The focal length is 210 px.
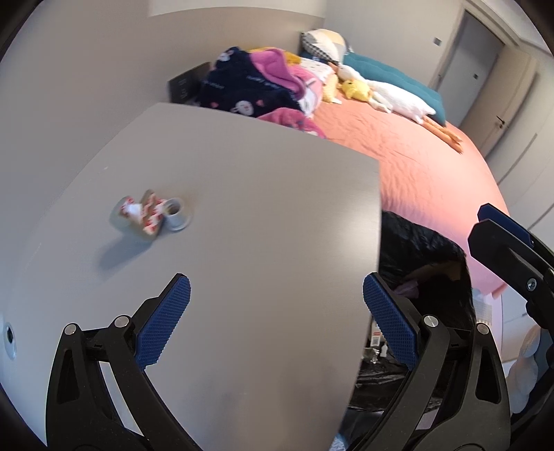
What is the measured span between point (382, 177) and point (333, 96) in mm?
656

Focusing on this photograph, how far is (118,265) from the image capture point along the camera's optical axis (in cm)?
18.9

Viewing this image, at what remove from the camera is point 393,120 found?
1103 mm

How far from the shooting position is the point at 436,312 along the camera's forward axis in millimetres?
405

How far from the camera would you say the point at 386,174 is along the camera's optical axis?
79.7cm

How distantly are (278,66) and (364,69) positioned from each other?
1.39 meters

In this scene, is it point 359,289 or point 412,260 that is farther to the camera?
point 412,260

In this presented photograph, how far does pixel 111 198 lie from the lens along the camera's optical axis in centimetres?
23.2

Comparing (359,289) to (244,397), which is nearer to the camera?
(244,397)

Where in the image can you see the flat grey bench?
[260, 207]

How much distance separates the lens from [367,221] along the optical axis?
0.27 meters

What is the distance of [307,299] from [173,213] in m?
0.17

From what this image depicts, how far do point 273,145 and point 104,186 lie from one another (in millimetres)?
279

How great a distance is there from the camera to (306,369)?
0.17 meters

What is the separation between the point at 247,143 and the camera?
323mm

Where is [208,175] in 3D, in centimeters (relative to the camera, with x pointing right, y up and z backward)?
(-9.6, 6.1, -27.6)

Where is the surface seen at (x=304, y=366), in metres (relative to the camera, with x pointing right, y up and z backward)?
(0.025, -0.140, -0.167)

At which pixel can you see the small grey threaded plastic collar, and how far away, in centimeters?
[174,215], 20.6 centimeters
